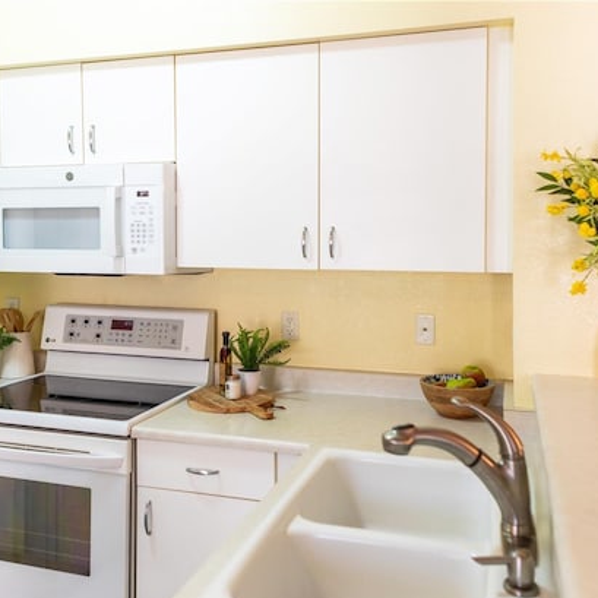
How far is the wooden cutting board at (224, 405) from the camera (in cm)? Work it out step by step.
Edge pixels: (188, 395), (275, 407)
Actual span ≈ 29.0 cm
Span in pixels = √((275 - 188)² + (407 - 395)²) = 88 px
Focal length ≈ 720 px
Depth = focal length × actual span / span in pixels = 720 × 29.0 / 88 = 237.3 cm
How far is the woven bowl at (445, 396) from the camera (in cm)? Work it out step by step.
Edge pixels: (419, 384), (493, 395)
Actual span ≈ 23.4 cm
Span in pixels = √((493 - 419)² + (395 - 384)²) = 75 px
Depth = focal length × actual span / span in pixels = 720 × 23.4 / 75 = 224.6 cm
